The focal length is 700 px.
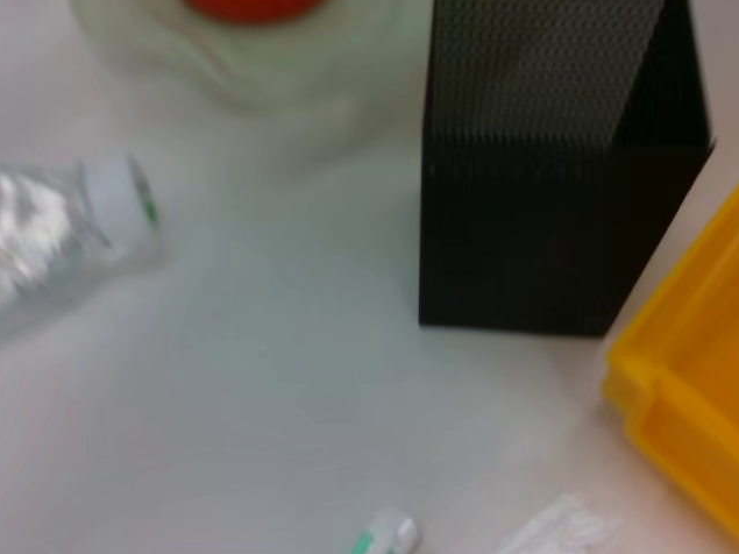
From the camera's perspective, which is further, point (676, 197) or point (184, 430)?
point (184, 430)

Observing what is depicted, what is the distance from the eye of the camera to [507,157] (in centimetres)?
18.1

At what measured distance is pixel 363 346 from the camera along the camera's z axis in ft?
0.905

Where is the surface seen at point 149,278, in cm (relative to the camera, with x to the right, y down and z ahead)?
(-9.1, 0.1, 29.3)

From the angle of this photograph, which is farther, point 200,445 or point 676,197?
point 200,445

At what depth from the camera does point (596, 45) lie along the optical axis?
0.228 m

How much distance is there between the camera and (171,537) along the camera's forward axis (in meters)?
0.245

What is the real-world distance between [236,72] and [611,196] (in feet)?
0.708

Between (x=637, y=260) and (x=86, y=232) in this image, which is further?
(x=86, y=232)

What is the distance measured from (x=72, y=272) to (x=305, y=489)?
137 mm

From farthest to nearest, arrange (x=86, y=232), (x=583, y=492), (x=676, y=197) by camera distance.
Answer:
(x=86, y=232) → (x=583, y=492) → (x=676, y=197)

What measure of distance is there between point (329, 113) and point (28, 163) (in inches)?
5.54

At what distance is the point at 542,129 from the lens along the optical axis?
0.267 m

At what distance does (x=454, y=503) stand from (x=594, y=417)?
6.0 centimetres

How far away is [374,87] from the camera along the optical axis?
34.0cm

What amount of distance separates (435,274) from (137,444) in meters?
0.127

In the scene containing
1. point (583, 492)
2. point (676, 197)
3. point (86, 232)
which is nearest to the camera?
point (676, 197)

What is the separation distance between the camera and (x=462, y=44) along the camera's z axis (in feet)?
0.756

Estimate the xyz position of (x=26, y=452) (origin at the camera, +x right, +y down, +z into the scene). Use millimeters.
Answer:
(-126, 64, 263)

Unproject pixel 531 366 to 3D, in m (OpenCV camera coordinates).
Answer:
(0.062, 0.034, 0.268)

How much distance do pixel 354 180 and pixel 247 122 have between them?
6.2cm

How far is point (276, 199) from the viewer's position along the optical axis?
31.3cm

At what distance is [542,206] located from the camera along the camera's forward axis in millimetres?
197
